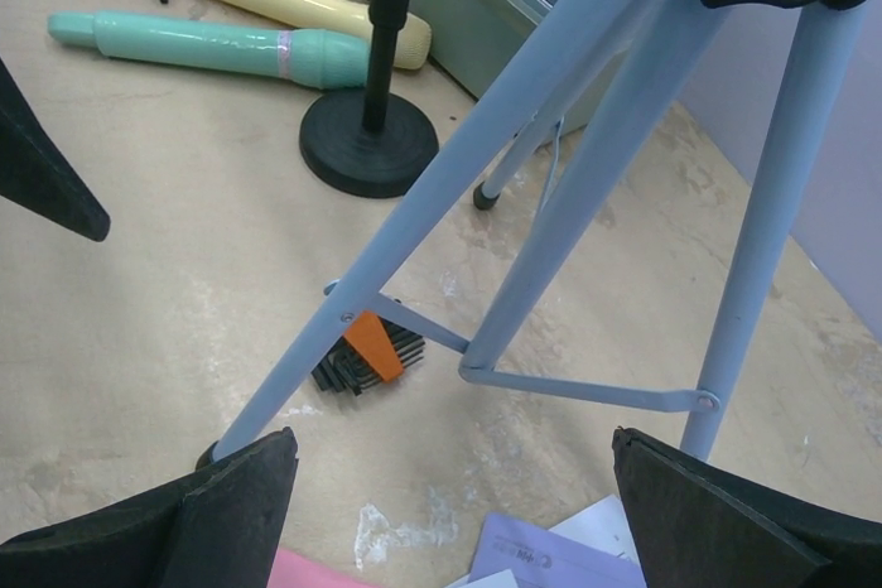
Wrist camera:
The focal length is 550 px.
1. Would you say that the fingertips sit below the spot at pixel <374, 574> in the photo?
no
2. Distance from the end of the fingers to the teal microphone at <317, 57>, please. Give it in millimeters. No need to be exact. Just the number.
385
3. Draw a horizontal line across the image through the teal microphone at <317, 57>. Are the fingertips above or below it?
below
